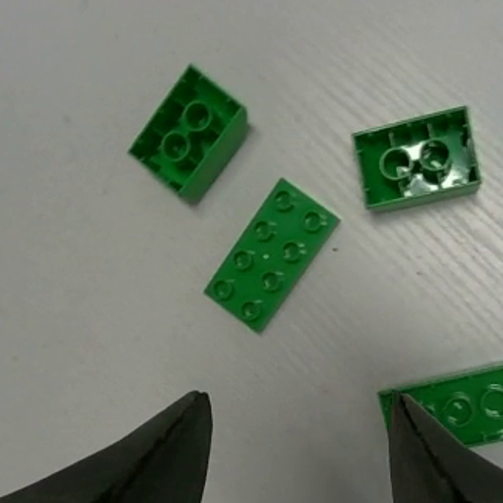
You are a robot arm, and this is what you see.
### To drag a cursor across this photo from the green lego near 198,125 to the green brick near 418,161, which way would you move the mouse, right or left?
right

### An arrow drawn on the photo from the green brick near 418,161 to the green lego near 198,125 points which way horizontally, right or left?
left

